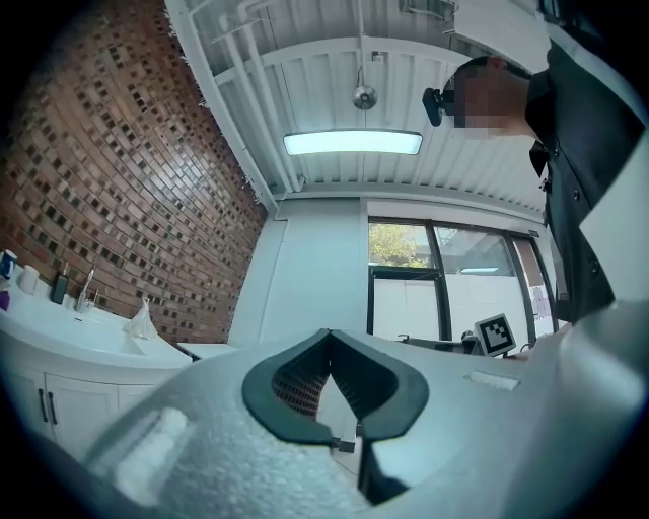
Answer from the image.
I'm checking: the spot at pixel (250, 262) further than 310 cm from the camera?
No.
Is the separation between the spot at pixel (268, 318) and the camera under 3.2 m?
Yes.
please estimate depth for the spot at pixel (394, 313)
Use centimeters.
153.7
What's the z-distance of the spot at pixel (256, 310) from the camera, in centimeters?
143.9
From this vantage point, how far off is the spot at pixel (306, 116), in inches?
49.6
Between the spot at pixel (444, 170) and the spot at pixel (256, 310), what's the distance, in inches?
108.7
